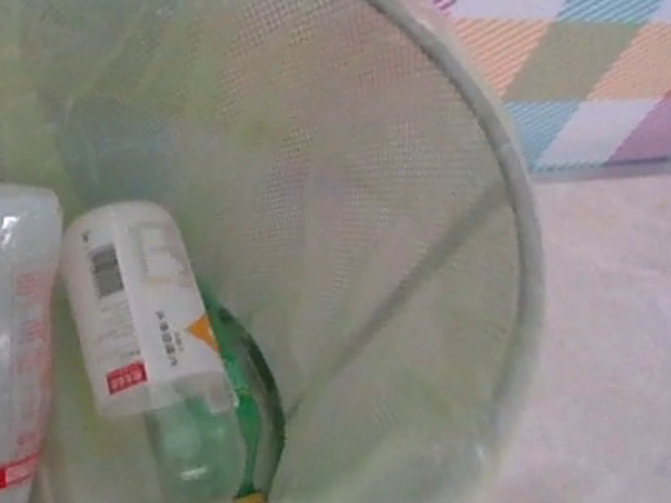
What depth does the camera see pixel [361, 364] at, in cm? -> Pixel [361, 364] sits about 35.6 cm away.
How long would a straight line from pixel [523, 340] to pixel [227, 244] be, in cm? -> About 23.5 cm.
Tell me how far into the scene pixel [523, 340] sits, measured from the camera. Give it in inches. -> Maybe 9.4 in.
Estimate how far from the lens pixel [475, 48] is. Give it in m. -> Close to 0.531 m.
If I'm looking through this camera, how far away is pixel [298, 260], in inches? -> Roughly 16.2 in from the viewpoint.
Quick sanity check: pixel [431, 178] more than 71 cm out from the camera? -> Nope.
